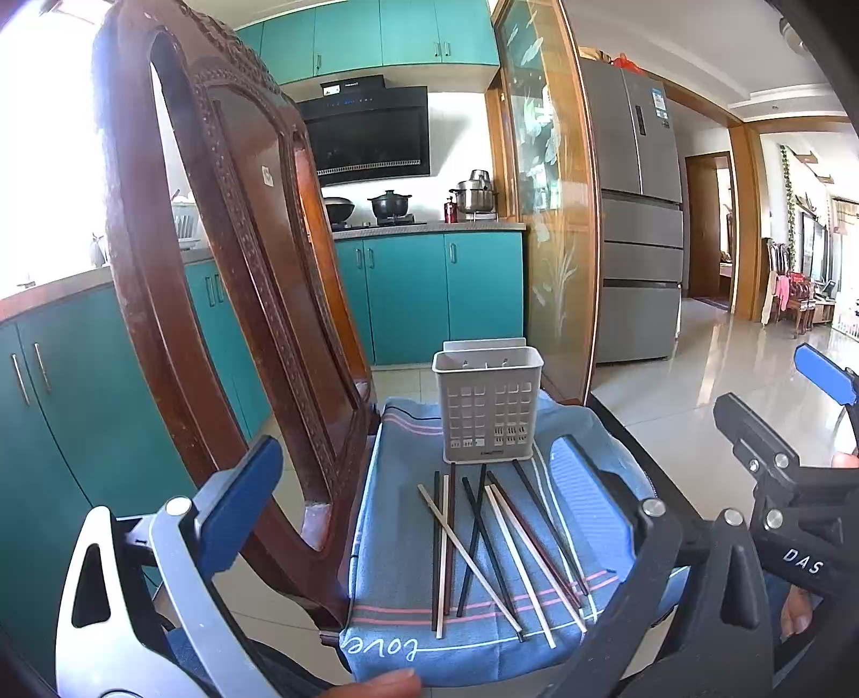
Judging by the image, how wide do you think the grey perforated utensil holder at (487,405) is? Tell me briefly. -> About 130 millimeters across.
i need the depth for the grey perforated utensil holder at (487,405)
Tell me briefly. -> Estimated at 418 millimeters.
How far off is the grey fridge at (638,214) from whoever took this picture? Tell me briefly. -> It's 1381 millimeters away.
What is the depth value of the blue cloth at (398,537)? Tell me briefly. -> The depth is 327 millimeters.
